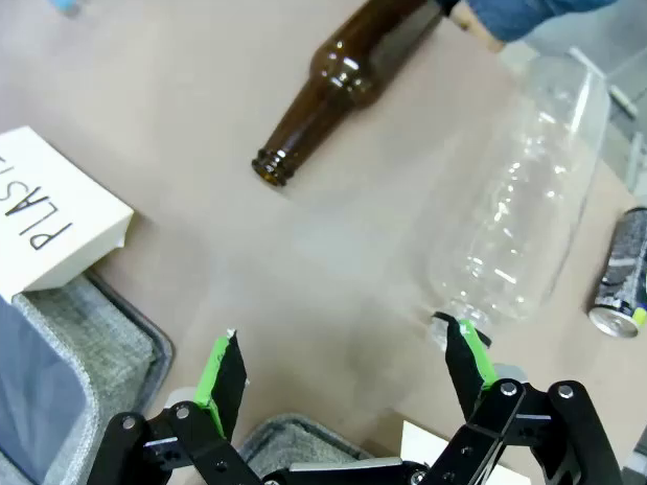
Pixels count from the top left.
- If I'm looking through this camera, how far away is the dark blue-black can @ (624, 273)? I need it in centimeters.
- 21.7 cm
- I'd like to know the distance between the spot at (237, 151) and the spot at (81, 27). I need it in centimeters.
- 25.5 cm
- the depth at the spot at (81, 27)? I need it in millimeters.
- 299 mm
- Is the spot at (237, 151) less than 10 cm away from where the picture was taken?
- no
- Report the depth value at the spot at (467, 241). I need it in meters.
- 0.250 m
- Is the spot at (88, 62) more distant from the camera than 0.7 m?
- no
